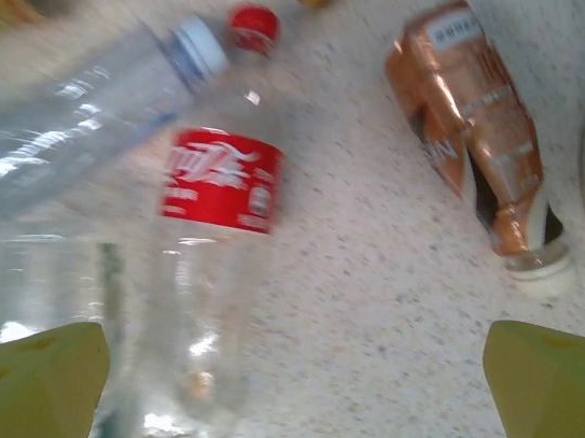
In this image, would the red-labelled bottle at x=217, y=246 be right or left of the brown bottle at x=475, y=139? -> left
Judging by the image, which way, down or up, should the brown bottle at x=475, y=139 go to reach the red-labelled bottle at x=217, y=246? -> down
